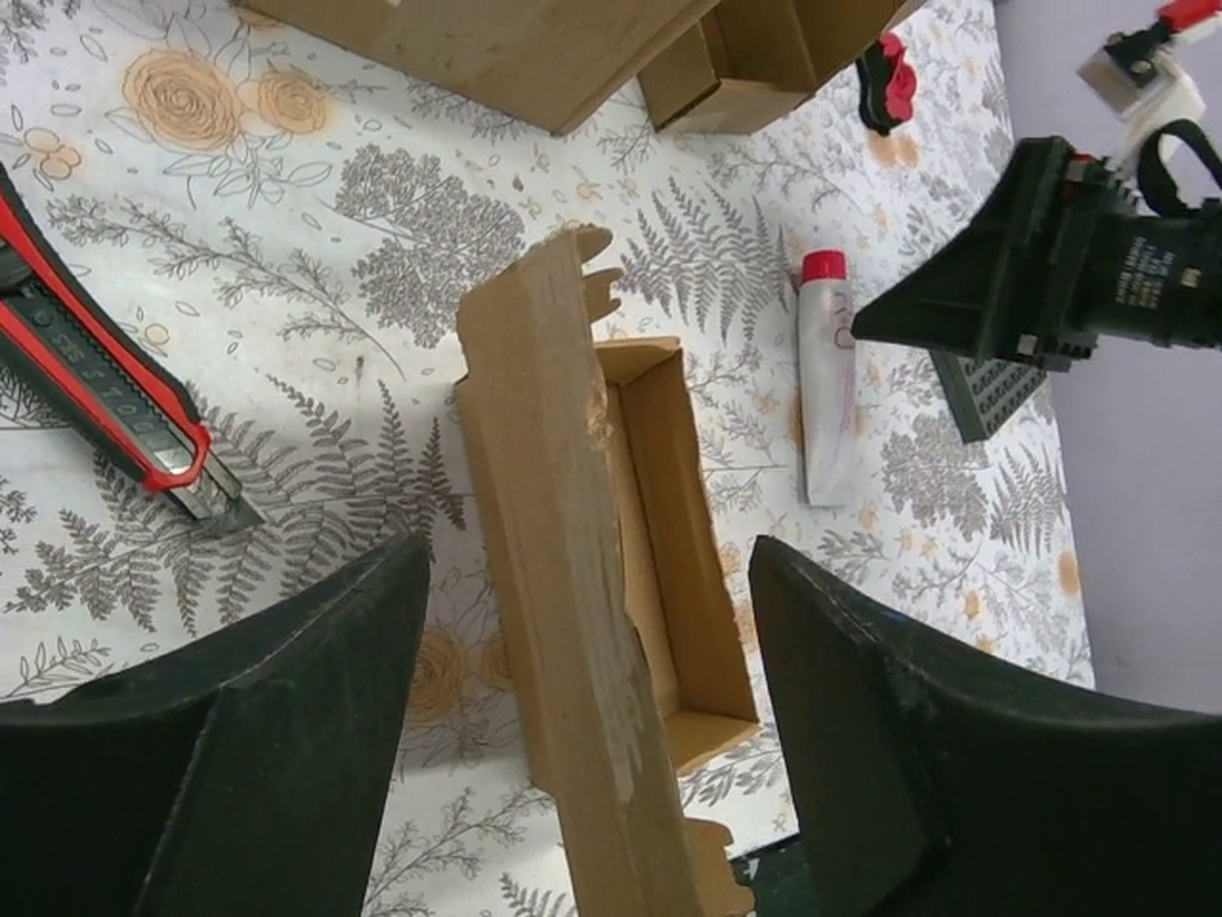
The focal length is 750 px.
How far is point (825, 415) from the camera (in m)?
0.457
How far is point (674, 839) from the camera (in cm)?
16.3
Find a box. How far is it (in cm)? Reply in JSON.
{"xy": [617, 619], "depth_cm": 16.5}
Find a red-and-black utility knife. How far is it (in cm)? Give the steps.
Location: (65, 348)
Endpoints: (53, 408), (133, 342)
Span in pixels = √((133 − 53)² + (408 − 342)²) = 104 px
Actual span ≈ 3.1 cm
Depth = focal length × actual span ÷ span in pixels = 750 × 3.1 ÷ 104 = 22.4 cm
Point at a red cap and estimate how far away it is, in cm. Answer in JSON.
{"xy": [821, 266], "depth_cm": 46.6}
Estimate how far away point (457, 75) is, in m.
0.339
